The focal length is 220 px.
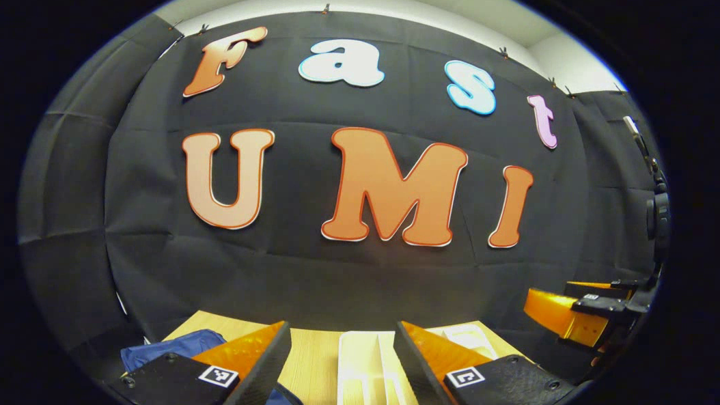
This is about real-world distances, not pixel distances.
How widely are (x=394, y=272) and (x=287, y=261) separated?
304 mm

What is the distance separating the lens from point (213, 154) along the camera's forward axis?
1.585 ft

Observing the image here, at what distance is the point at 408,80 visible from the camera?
0.506 meters

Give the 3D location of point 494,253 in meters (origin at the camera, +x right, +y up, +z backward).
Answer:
(0.451, -0.176, -0.611)

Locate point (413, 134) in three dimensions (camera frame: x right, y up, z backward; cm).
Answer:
(13.9, 19.8, -52.7)

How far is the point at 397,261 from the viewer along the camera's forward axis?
1.900 ft

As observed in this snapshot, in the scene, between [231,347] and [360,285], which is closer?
[231,347]

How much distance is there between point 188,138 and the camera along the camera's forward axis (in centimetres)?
46.1

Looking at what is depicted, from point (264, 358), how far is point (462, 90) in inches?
29.42

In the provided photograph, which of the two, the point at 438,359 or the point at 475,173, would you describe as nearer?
the point at 438,359

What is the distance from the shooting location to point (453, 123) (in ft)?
1.754

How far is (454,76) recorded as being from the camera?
0.519 metres

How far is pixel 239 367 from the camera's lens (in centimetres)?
5.9

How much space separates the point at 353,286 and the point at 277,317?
0.975ft

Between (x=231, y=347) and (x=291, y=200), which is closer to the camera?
(x=231, y=347)

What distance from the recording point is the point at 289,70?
0.467m

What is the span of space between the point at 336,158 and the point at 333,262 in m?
0.309
